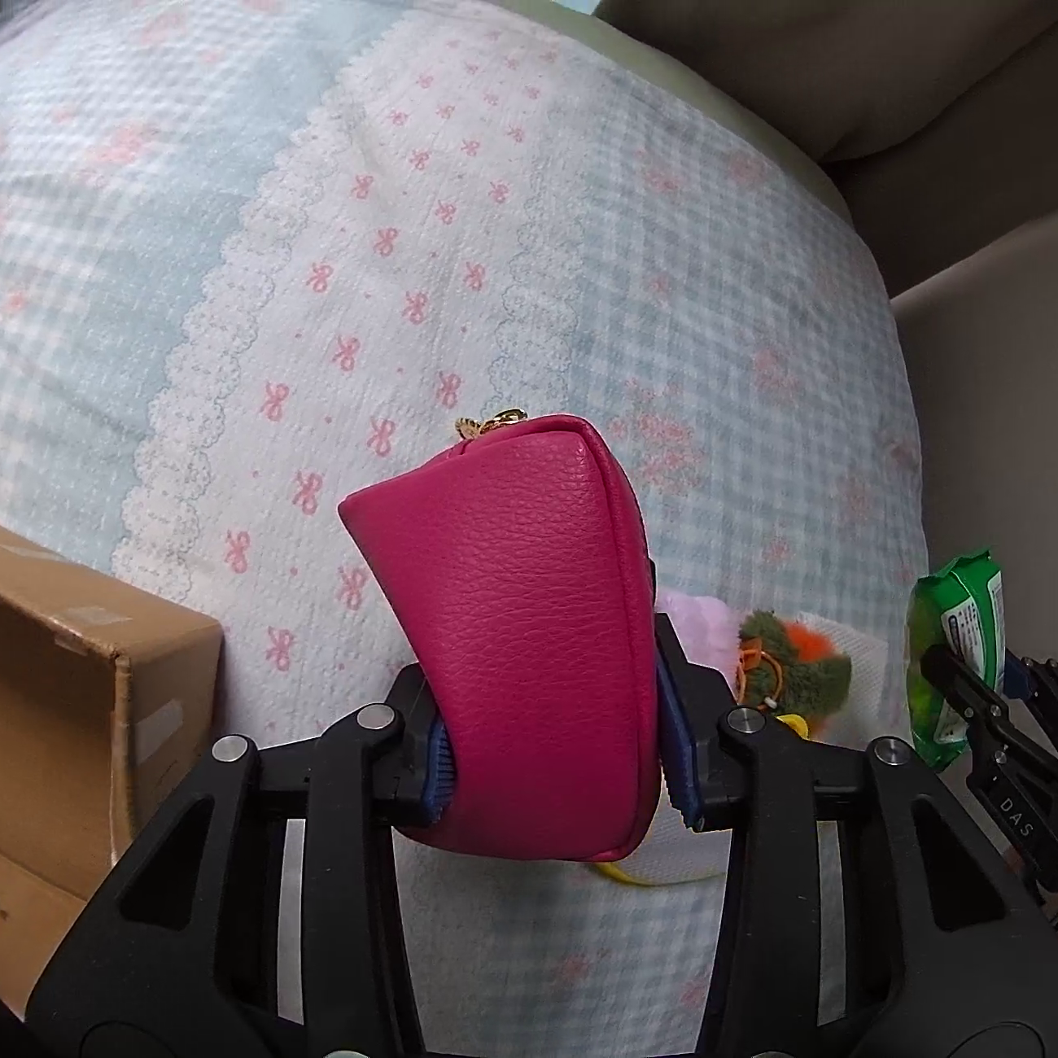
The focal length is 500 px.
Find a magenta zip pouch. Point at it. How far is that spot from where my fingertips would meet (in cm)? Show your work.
Where the fingertips would meet: at (563, 629), depth ≈ 13.1 cm
Magenta zip pouch: at (529, 634), depth ≈ 8.6 cm
Forward = object depth - fingertip depth = 8.6 - 13.1 = -4.5 cm
Right of the fingertips ≈ -0.6 cm
Down from the fingertips ≈ -1.1 cm
Total distance = √(forward² + right² + down²) = √((-4.5)² + (-0.6)² + (-1.1)²) = 4.7 cm
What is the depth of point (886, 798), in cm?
5.5
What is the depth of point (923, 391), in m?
0.539
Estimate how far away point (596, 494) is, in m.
0.093
